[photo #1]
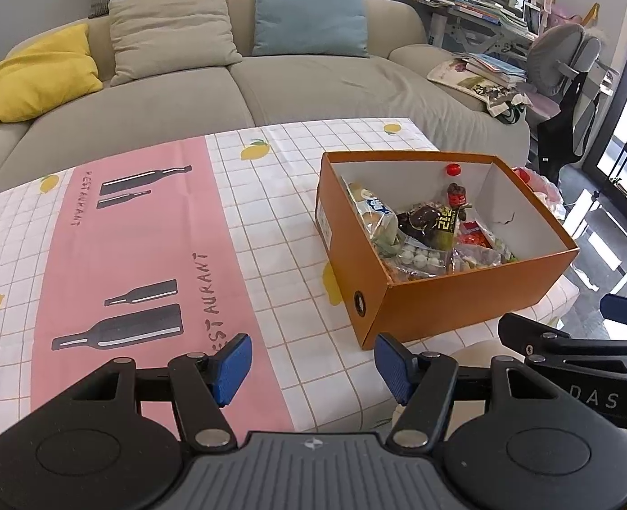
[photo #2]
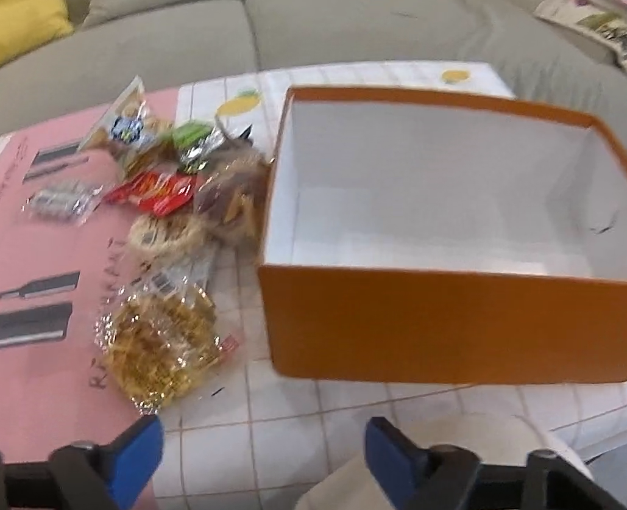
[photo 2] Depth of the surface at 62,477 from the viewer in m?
about 0.067 m

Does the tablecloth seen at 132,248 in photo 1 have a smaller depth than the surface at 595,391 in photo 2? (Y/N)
N

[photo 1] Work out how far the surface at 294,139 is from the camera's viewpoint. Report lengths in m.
about 0.646 m

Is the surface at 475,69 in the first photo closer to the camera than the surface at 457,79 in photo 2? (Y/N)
N

